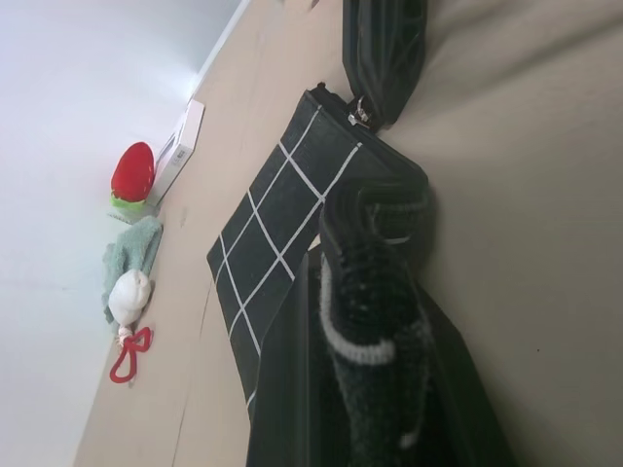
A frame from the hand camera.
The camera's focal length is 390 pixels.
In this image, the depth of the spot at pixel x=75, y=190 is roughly 63.1 centimeters.
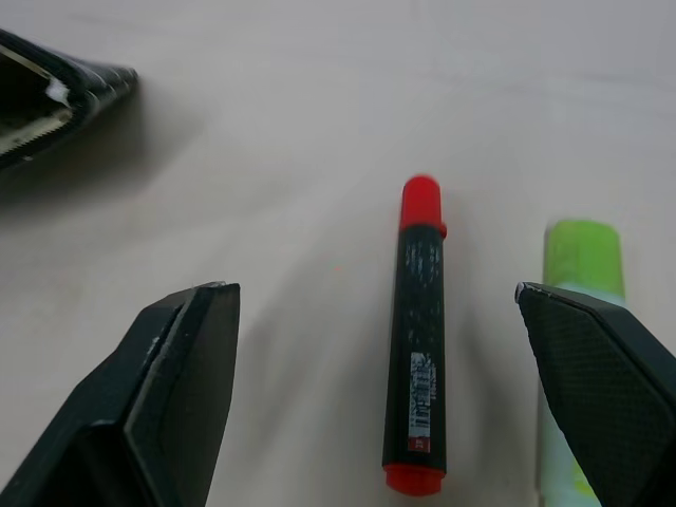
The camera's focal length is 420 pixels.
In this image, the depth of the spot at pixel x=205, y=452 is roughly 7.0 centimeters.
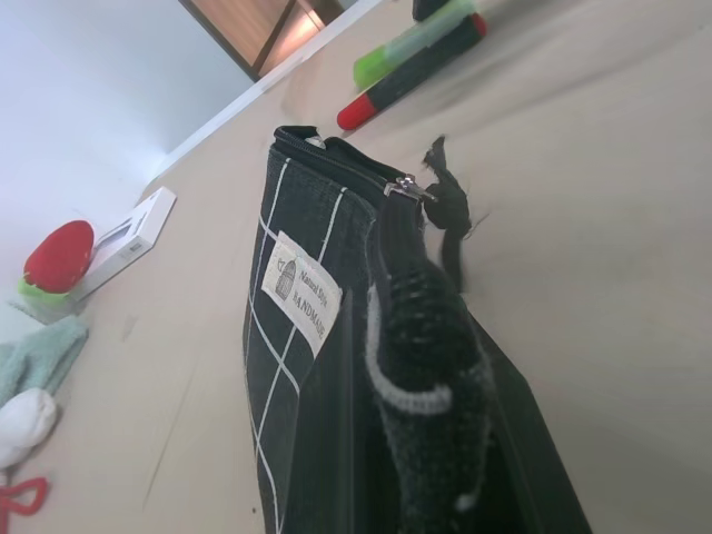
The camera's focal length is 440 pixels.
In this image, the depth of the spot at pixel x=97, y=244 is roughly 63.3 centimeters.
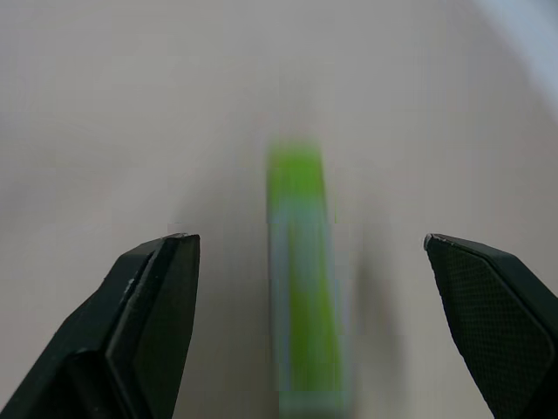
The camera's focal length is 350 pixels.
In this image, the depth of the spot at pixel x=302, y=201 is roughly 13.8 centimeters.
